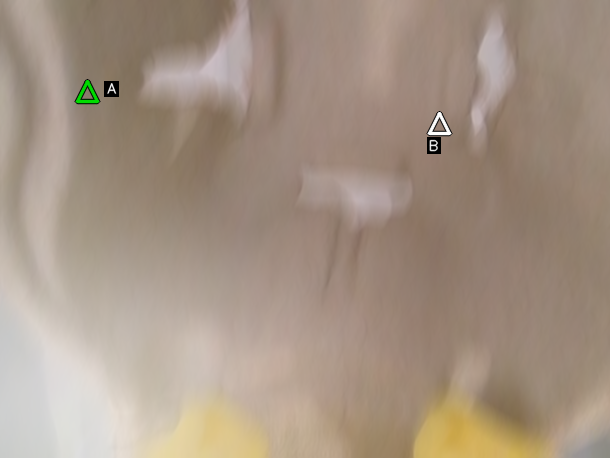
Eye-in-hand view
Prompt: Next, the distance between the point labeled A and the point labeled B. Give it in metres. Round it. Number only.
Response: 0.06

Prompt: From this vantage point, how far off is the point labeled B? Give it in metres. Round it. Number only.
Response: 0.11

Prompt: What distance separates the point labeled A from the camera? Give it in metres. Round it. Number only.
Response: 0.08

